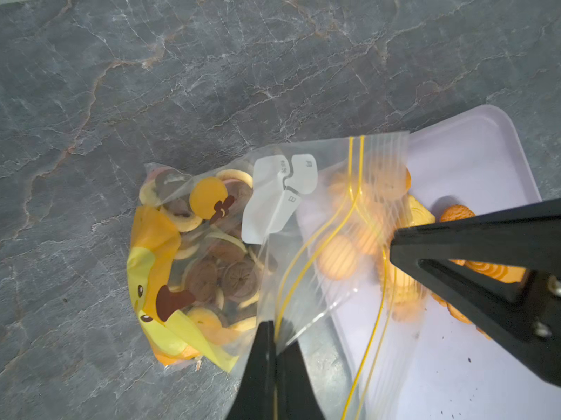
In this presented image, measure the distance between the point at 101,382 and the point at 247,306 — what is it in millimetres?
153

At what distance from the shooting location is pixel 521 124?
11.34 inches

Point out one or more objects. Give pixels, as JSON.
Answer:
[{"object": "ziploc bag", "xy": [302, 203]}]

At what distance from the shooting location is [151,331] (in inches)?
5.99

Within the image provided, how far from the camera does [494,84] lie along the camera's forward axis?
283mm

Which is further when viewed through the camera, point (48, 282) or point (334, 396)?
point (334, 396)

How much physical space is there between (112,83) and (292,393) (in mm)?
257

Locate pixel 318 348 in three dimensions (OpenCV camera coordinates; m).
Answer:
(0.036, 0.124, 0.230)

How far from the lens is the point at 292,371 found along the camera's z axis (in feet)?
0.229

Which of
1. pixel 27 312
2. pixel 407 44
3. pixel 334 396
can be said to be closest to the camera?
pixel 27 312

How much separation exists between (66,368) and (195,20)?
30.8 cm

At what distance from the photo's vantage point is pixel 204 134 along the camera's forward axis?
216mm

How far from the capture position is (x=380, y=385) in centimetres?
23.9

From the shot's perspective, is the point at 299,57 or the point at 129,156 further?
the point at 299,57

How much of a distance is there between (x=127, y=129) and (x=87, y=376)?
19.7cm

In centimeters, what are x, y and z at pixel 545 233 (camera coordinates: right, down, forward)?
(10.3, 0.9, 9.5)

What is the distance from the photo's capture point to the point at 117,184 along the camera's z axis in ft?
0.660

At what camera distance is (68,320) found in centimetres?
19.1
